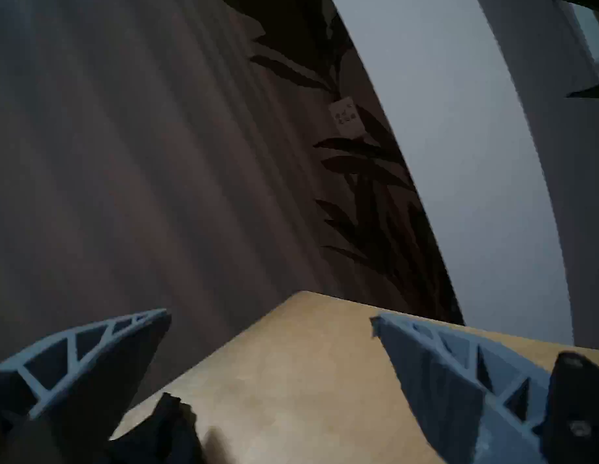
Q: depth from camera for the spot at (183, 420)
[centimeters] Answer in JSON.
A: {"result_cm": 34.1}
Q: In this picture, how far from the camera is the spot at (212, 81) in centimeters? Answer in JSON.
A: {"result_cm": 103.2}
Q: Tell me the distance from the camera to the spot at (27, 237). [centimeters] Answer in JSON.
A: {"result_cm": 75.5}
